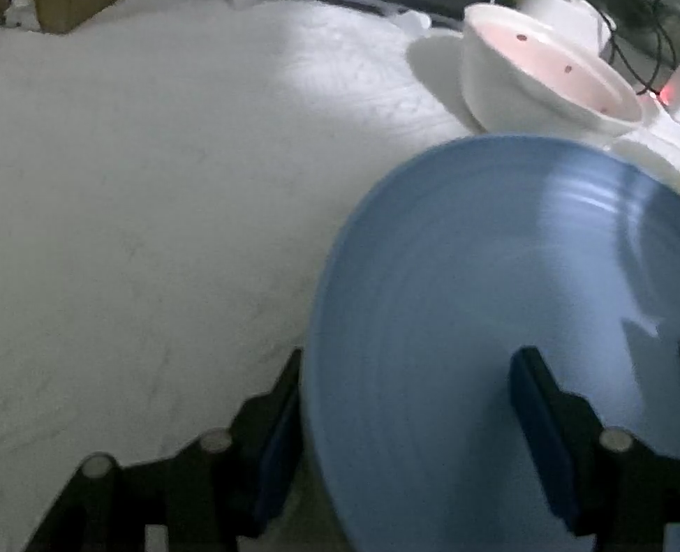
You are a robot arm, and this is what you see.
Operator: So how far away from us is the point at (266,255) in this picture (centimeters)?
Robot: approx. 14.9 centimeters
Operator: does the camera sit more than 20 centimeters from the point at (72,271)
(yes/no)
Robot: no
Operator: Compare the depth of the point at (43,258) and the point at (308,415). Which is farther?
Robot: the point at (43,258)
